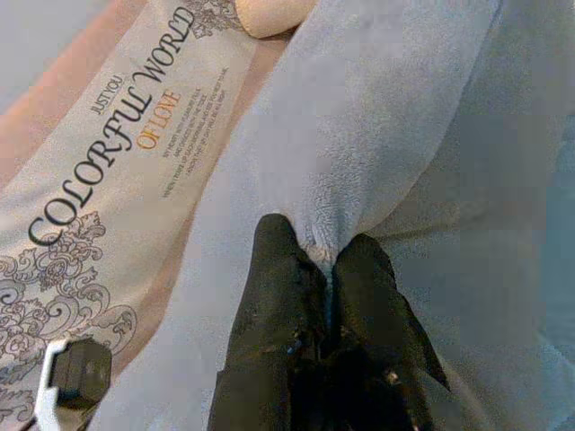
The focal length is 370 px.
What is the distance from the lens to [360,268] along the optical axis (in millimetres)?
71

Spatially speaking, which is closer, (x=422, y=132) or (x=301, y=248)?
(x=301, y=248)

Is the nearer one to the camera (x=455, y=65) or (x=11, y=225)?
(x=455, y=65)

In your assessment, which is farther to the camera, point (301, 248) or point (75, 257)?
point (75, 257)

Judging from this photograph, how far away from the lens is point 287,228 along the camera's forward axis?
79 mm

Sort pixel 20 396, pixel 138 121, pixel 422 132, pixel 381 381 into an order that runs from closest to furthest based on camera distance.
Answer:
pixel 381 381 → pixel 422 132 → pixel 20 396 → pixel 138 121

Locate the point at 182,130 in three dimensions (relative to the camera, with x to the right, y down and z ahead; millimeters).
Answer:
(-235, -181, 795)

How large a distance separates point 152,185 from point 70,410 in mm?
549

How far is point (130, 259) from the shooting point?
671 mm

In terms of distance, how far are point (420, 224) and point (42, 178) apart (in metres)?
0.750

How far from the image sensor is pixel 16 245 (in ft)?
2.017

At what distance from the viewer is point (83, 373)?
239 millimetres

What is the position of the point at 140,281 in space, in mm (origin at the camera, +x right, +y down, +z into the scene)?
(-274, 126, 666)

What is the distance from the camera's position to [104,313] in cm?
62.6

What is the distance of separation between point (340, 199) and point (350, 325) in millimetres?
28

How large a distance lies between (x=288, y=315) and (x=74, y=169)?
75.6 centimetres

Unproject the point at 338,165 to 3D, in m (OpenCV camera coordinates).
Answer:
(0.011, -0.011, 0.083)

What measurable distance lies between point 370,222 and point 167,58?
90.2 cm

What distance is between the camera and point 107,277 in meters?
0.647

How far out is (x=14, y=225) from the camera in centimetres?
62.4

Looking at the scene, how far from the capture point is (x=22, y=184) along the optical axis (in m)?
0.650

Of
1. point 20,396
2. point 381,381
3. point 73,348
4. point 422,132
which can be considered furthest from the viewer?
point 20,396
